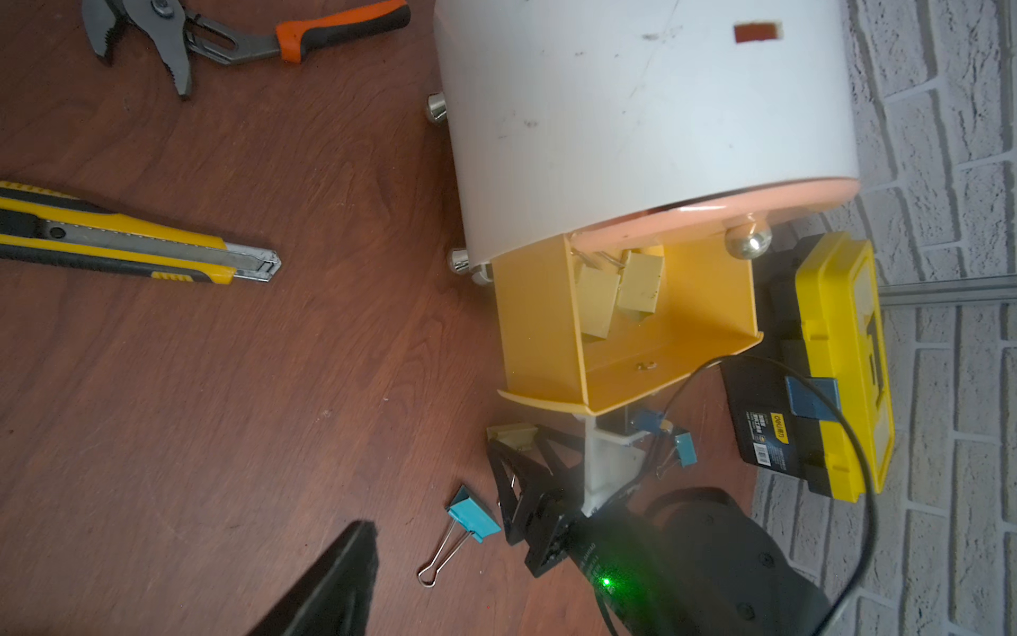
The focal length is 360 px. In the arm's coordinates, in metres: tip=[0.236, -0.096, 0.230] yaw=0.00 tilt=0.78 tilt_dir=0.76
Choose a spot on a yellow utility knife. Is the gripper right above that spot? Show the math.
Yellow utility knife: pixel (82, 230)
Going straight down, the gripper lands at: (336, 405)
Error right in the image ≈ -0.131 m
Error up in the image ≈ 0.103 m
Image right, in the arm's axes = (cos(yaw), sin(yaw)) = (cos(0.00), sin(0.00)) = (1.000, 0.000)
Image up, in the arm's axes = (-sin(yaw), cos(yaw)) = (0.000, 1.000)
Move = error right * image right + error up * image up = -0.131 * (1.000, 0.000) + 0.103 * (0.000, 1.000) = (-0.131, 0.103) m
Goal = tip + move = (0.236, -0.096) + (-0.131, 0.103) = (0.105, 0.007) m
Length of the move = sqrt((-0.131)^2 + 0.103^2) = 0.167 m
Lined up (within 0.02 m)? 0.167 >= 0.02, so no
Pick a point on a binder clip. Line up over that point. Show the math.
Binder clip: pixel (467, 513)
Going straight down, the gripper lands at: (336, 405)
Error right in the image ≈ 0.110 m
Error up in the image ≈ -0.103 m
Image right, in the arm's axes = (cos(yaw), sin(yaw)) = (cos(0.00), sin(0.00)) = (1.000, 0.000)
Image up, in the arm's axes = (-sin(yaw), cos(yaw)) = (0.000, 1.000)
Move = error right * image right + error up * image up = 0.110 * (1.000, 0.000) + (-0.103) * (0.000, 1.000) = (0.110, -0.103) m
Goal = tip + move = (0.236, -0.096) + (0.110, -0.103) = (0.346, -0.199) m
Length of the move = sqrt(0.110^2 + (-0.103)^2) = 0.151 m
Already lined up (within 0.02 m)? 0.151 >= 0.02, so no
